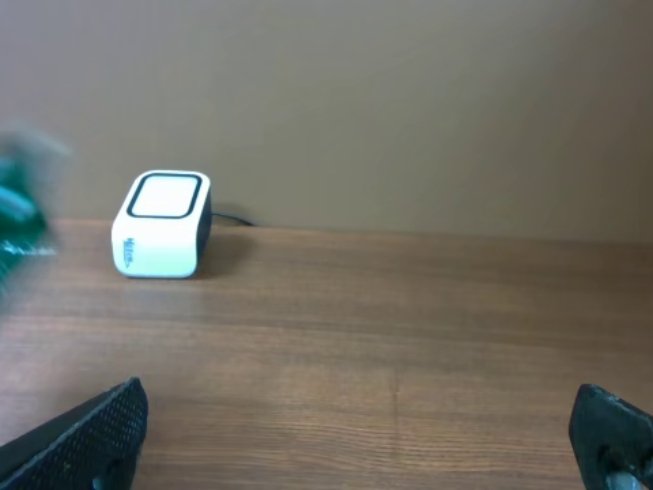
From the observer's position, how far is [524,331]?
1.401ft

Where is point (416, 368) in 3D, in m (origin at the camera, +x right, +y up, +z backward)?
(0.079, -0.106, -0.377)

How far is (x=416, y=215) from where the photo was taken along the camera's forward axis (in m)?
0.63

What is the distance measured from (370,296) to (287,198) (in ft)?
0.70

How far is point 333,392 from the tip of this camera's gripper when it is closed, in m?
0.27

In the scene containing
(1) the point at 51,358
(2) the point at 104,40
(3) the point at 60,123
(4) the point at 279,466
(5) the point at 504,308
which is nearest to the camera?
(4) the point at 279,466

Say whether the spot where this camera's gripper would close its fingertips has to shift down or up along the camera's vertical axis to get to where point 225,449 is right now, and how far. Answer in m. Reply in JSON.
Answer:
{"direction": "down", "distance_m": 0.103}

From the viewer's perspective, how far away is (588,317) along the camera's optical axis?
0.45 m

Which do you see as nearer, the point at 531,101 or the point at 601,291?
the point at 601,291

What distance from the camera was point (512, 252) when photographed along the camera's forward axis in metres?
0.59

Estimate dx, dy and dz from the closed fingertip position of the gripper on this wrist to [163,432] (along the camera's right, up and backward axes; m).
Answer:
(-0.119, -0.095, -0.218)

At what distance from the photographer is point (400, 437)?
311 millimetres

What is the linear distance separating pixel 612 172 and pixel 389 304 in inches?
15.49

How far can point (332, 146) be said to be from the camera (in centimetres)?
59.1

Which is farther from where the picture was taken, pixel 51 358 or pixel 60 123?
pixel 60 123

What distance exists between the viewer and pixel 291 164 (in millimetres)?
604

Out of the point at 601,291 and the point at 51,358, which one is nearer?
the point at 51,358

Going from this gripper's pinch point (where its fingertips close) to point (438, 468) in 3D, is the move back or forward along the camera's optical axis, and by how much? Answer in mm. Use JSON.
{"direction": "forward", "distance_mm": 193}

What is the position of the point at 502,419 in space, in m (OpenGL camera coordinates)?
(0.135, -0.133, -0.326)

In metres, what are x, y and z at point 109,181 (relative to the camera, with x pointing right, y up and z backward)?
(-0.294, 0.087, -0.623)

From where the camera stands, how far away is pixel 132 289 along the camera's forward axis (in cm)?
48.1

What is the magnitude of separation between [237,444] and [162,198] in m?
0.31

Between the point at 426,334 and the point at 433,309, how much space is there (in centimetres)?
4.6

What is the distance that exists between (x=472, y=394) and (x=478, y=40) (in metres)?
0.42

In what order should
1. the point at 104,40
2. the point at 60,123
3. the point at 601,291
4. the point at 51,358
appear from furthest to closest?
the point at 60,123 → the point at 104,40 → the point at 601,291 → the point at 51,358

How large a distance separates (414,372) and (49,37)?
568 millimetres

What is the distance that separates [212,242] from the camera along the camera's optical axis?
23.00 inches
